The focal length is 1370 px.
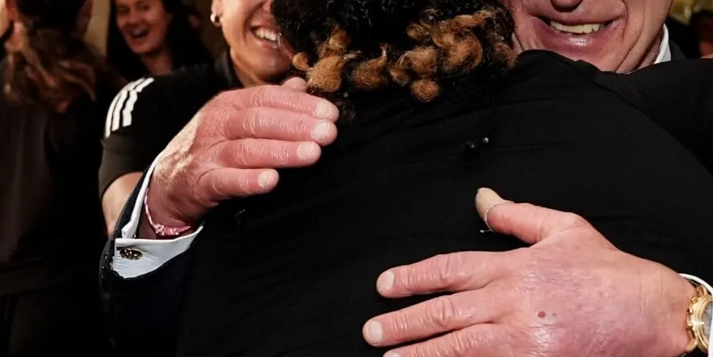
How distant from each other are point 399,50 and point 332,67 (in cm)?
6

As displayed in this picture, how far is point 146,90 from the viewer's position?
2866 millimetres

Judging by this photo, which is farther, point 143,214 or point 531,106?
point 143,214

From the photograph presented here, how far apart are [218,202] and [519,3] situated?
0.68 meters

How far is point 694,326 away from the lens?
1.22 metres

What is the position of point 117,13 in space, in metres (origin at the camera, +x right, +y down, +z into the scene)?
(-0.88, -0.61, 5.08)

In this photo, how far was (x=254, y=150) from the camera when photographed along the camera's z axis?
48.6 inches

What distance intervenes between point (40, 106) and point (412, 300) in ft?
8.18

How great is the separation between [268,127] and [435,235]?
18 cm

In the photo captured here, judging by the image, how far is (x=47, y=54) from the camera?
11.6ft

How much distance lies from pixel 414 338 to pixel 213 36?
457 inches

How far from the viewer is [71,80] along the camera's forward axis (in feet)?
11.5

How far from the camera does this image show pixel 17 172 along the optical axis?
11.6 feet

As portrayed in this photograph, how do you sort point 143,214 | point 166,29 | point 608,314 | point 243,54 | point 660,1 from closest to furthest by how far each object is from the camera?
point 608,314
point 143,214
point 660,1
point 243,54
point 166,29

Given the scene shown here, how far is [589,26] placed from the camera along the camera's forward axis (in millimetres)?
1818

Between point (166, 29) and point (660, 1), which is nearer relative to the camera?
point (660, 1)

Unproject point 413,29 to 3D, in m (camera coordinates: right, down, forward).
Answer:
(0.05, -0.13, 1.23)

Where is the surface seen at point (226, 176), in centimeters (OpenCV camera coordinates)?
(-12, 0, 125)

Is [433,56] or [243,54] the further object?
[243,54]

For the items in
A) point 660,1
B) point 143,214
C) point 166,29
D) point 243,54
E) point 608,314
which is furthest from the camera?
point 166,29

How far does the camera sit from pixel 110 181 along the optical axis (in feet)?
9.31

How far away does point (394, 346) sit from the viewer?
46.5 inches

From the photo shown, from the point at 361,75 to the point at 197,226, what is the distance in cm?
27
